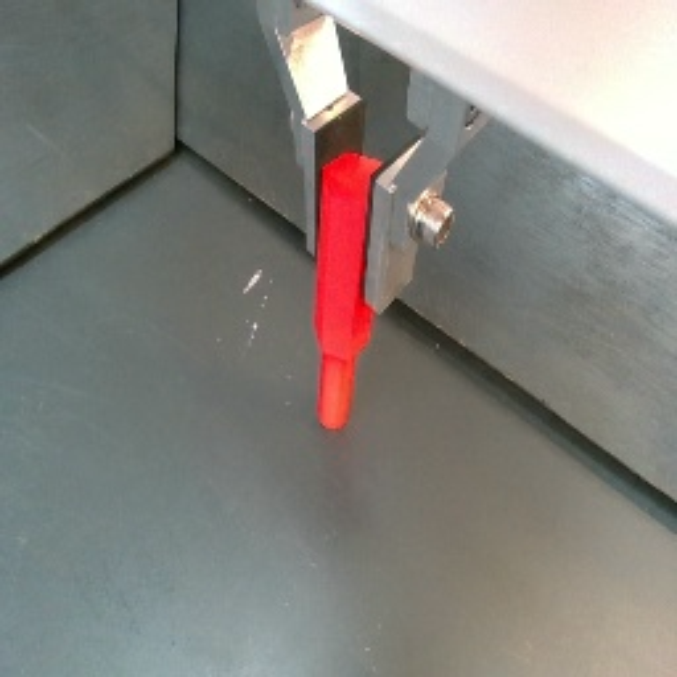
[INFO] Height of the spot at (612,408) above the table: 1.9 cm
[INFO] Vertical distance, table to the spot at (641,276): 5.1 cm
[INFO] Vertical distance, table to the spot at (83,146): 2.5 cm
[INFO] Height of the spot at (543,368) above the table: 1.8 cm
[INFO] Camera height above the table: 17.1 cm
